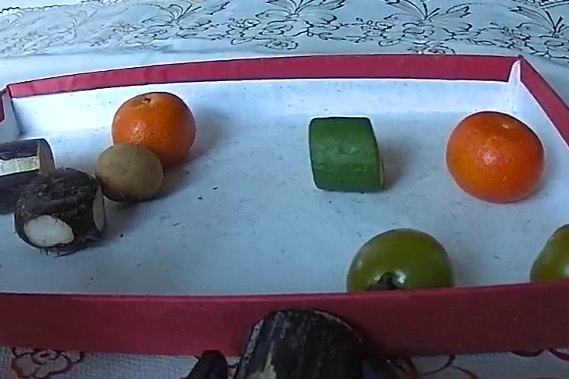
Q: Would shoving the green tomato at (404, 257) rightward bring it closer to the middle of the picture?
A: No
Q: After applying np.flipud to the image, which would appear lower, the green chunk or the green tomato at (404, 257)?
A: The green chunk
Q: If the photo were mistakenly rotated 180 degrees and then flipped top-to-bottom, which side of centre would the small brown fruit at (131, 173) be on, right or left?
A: Right
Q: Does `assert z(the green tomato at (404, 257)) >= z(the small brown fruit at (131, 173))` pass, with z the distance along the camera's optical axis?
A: No
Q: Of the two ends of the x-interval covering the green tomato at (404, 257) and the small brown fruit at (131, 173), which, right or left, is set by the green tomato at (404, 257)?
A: Right
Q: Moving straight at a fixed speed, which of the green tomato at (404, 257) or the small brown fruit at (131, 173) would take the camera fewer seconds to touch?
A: The green tomato
